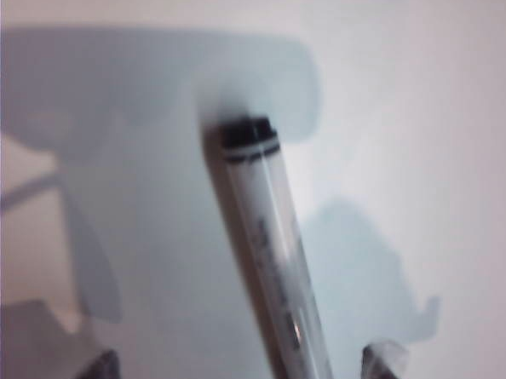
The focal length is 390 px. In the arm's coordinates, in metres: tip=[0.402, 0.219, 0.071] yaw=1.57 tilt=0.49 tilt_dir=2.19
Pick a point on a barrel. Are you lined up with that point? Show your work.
Barrel: pixel (273, 261)
Going straight down, the gripper lands at: (214, 295)
Gap right in the picture ≈ 0.016 m
Gap up in the picture ≈ 0.013 m
Picture right, in the arm's axes = (cos(yaw), sin(yaw)) = (cos(1.57), sin(1.57)) = (0.001, 1.000)
Picture up, in the arm's axes = (-sin(yaw), cos(yaw)) = (-1.000, 0.001)
Move = gap right × picture right + gap up × picture up = 0.016 × (0.001, 1.000) + 0.013 × (-1.000, 0.001) = (-0.013, 0.016) m
New position = tip + move = (0.402, 0.219) + (-0.013, 0.016) = (0.389, 0.235) m
Length of the move = √((-0.013)² + 0.016²) = 0.021 m
Lined up (within 0.02 m)? 0.021 ≥ 0.02, so no
